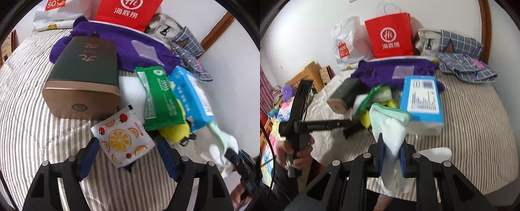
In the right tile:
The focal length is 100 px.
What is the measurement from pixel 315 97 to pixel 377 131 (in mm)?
520

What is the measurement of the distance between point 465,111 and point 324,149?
0.423m

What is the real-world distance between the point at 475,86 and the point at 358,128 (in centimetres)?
45.1

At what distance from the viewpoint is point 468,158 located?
14.4cm

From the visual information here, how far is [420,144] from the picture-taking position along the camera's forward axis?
199 millimetres

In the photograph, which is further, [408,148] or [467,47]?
[467,47]

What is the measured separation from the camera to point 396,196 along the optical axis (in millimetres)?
132

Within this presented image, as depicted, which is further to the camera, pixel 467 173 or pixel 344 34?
pixel 344 34

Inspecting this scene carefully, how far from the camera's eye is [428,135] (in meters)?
0.202

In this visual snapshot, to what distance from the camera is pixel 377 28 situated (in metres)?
0.415

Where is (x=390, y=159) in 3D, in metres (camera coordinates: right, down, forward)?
(0.000, 0.055, 0.092)

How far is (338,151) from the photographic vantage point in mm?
219

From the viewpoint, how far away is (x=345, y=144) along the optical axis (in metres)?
0.233

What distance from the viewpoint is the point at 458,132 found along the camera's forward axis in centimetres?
19.3

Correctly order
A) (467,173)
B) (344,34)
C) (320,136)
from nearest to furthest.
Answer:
(467,173)
(320,136)
(344,34)

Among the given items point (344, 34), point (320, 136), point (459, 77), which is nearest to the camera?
point (320, 136)

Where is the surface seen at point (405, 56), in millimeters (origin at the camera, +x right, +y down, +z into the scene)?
(76, -246, 456)

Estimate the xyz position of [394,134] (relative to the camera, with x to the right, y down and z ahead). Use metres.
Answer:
(0.004, 0.031, 0.104)

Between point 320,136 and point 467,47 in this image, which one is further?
point 467,47

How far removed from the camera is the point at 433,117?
0.564 ft

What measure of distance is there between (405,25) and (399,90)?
35.2 centimetres

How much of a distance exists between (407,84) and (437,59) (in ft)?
0.870

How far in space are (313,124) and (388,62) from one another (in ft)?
1.405
